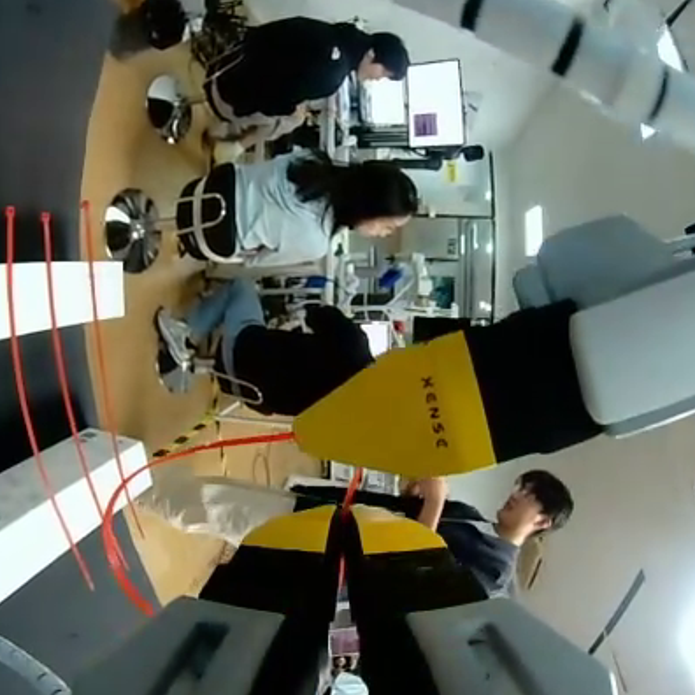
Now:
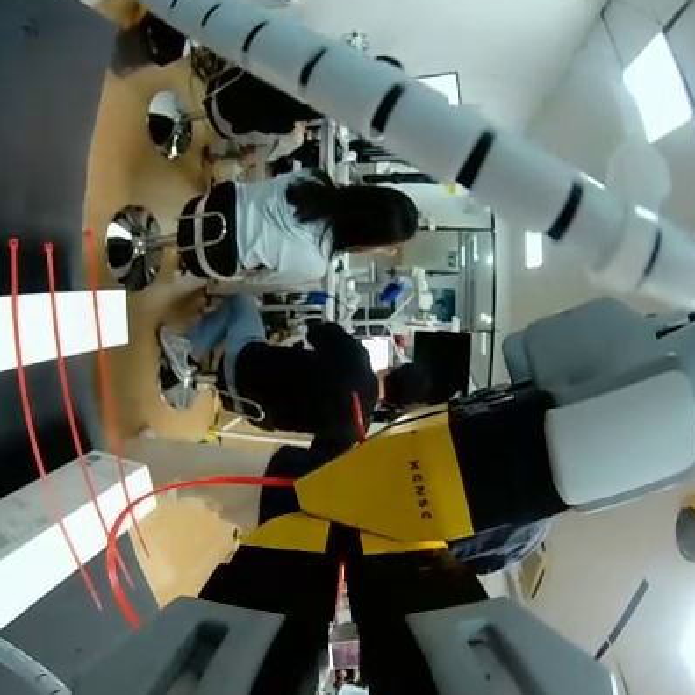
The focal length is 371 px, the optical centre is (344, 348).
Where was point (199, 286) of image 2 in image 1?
[198, 270]
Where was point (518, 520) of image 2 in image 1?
[545, 445]
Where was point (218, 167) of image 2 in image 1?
[218, 149]
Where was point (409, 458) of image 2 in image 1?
[422, 375]
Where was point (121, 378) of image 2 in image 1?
[118, 359]
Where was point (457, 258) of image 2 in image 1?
[456, 246]
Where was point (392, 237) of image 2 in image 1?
[392, 212]
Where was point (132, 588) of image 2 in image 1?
[126, 569]
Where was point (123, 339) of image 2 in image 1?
[120, 312]
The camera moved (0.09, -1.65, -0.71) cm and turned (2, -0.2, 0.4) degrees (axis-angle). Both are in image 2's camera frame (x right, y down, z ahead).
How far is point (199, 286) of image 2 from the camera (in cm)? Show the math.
In image 1: (198, 270)
Lens distortion: too large to triangulate
Depth ~ 193.7 cm
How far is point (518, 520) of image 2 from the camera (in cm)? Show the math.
In image 1: (545, 445)
Lens distortion: too large to triangulate
Depth ~ 6.6 cm
